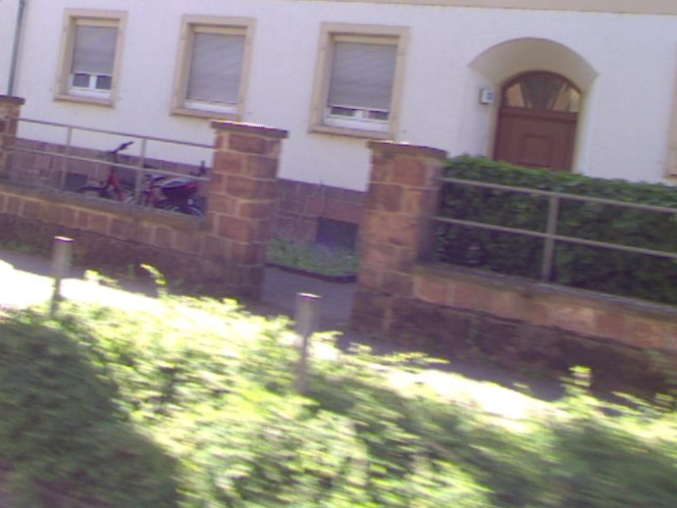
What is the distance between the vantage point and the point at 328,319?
933cm

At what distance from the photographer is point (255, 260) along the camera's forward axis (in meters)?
9.64

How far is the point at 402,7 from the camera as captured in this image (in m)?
15.2

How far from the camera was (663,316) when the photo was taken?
25.8ft

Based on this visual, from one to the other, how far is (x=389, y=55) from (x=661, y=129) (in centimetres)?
407

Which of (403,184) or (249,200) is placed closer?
(403,184)

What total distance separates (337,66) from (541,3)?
329 cm

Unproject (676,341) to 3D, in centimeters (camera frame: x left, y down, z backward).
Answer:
(-244, 59, -789)

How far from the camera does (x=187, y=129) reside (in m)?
17.0

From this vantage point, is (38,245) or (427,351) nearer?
(427,351)

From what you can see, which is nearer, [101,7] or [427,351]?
[427,351]

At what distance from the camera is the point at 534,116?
15162 millimetres

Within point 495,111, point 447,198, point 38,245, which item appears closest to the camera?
point 447,198

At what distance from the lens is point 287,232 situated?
16.1 meters

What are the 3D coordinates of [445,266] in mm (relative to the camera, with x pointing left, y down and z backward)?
(-876, 94, -8754)

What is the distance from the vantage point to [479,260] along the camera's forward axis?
9302 millimetres

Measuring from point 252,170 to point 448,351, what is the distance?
2.41 metres

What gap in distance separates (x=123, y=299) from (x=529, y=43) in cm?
809

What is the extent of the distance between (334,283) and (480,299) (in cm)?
369

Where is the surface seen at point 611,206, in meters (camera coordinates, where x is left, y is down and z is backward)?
(-2.19, -0.39, -8.56)

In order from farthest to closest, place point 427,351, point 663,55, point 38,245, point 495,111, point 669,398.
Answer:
point 495,111, point 663,55, point 38,245, point 427,351, point 669,398

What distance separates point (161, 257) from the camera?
9.84 metres

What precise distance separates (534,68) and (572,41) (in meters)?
0.92
